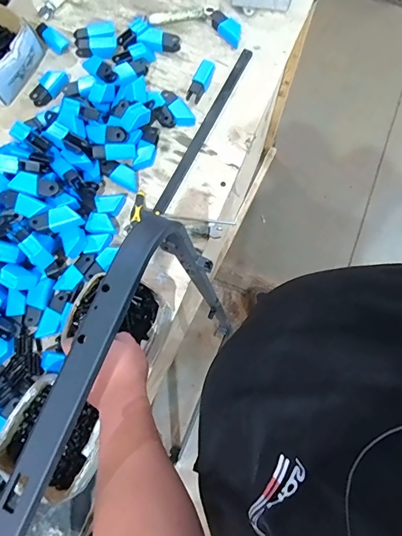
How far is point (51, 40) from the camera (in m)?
0.747
